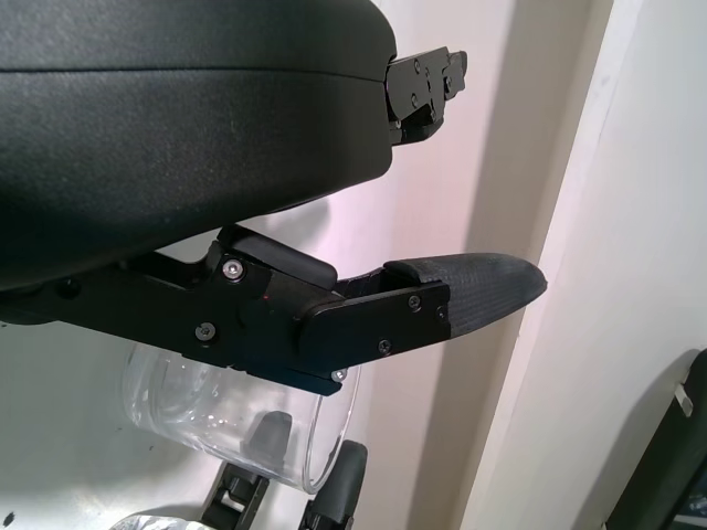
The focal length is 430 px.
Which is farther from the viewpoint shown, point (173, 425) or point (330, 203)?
point (330, 203)

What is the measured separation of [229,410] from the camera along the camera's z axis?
17.2 centimetres

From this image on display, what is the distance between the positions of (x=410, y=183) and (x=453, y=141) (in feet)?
0.247

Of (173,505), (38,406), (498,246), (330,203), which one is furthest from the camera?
(498,246)

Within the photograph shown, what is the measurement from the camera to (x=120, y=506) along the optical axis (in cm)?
17.6

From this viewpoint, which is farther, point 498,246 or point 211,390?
point 498,246

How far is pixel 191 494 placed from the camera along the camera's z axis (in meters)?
0.221

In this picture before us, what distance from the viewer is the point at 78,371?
0.473ft

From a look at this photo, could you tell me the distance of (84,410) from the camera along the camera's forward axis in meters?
0.149

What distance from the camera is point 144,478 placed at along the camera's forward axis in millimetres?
187

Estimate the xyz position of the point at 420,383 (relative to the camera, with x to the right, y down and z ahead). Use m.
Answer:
(0.111, 0.202, 0.713)

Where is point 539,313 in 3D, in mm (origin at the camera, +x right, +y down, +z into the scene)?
(229, 64, 530)

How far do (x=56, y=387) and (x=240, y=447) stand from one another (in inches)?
2.71

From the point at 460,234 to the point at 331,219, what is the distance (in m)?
0.266

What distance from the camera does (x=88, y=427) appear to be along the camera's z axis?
15.3 centimetres

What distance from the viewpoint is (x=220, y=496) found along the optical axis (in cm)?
22.5

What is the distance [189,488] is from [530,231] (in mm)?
455

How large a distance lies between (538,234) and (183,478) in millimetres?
426

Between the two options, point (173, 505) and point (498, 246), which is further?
point (498, 246)

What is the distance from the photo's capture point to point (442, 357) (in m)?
0.682

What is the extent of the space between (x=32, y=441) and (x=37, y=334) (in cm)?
3.6

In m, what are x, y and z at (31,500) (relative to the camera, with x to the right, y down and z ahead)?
(-0.103, 0.077, 0.139)

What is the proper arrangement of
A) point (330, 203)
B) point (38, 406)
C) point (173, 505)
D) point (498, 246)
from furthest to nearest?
point (498, 246) > point (330, 203) > point (173, 505) > point (38, 406)
